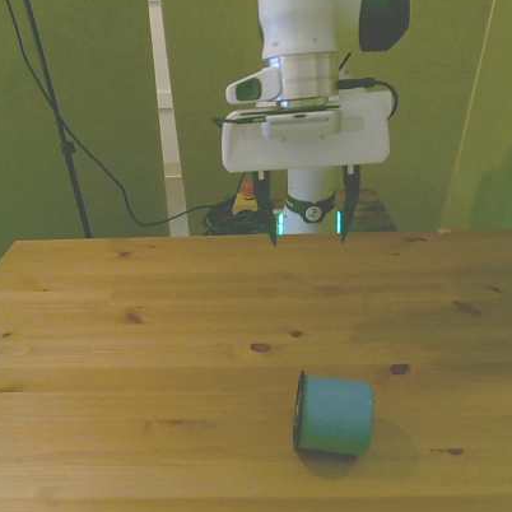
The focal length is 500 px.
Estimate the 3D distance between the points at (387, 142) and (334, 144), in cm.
6.0
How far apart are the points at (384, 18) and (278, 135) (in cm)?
17.8
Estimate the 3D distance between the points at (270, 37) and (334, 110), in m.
0.105
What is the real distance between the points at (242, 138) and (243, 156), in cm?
2.1
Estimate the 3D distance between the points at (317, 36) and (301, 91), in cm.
5.7
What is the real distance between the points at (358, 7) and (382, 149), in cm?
16.8
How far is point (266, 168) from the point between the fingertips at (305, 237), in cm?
10.2
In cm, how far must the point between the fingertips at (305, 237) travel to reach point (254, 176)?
10.2
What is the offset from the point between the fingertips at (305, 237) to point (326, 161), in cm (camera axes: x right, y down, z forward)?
1.8, -8.6, -5.3
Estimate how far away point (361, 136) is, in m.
0.572
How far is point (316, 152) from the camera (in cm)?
58.6
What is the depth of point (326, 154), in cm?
58.5
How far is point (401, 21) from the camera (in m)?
0.584
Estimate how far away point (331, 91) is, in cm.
55.5
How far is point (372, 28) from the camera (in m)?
0.585
